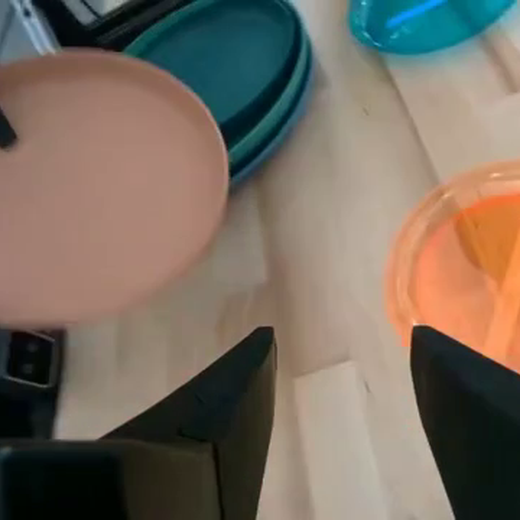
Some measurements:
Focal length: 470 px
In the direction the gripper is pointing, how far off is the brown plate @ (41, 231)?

15.7 centimeters.

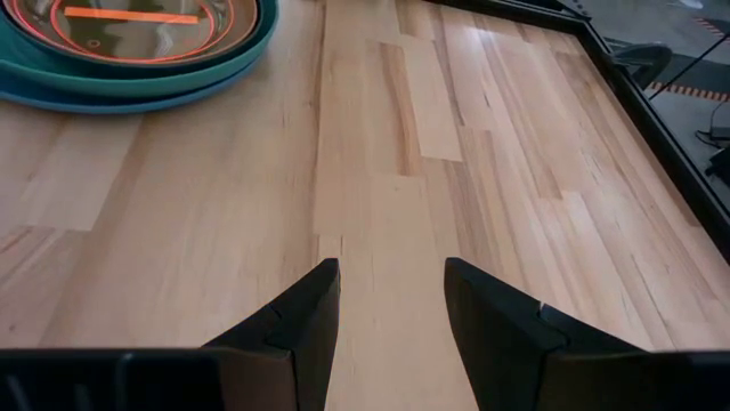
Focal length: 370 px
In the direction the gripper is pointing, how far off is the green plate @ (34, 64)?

19.2 centimeters.

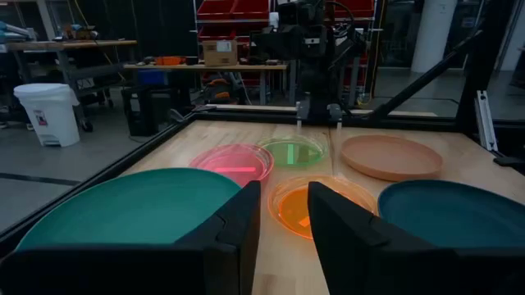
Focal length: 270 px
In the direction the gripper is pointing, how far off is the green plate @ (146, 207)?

23.4 centimeters.

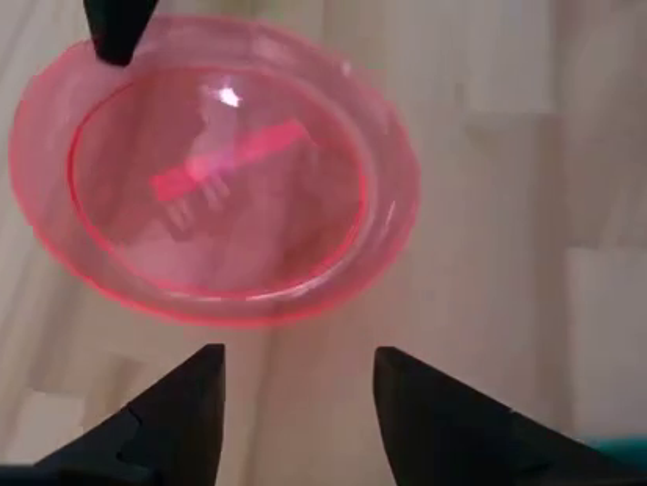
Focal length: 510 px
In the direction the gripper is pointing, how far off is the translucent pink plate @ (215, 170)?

11.9 centimeters.

